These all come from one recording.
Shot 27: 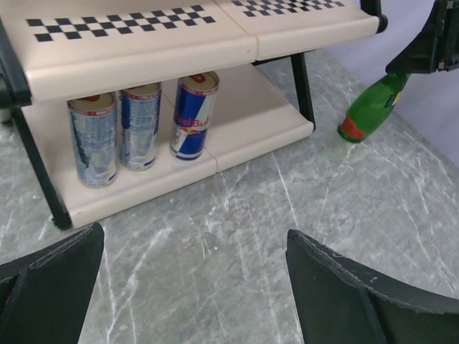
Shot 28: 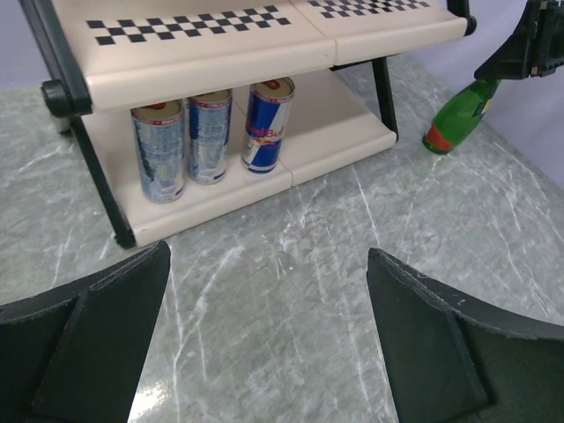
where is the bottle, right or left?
Right.
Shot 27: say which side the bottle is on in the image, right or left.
Right.
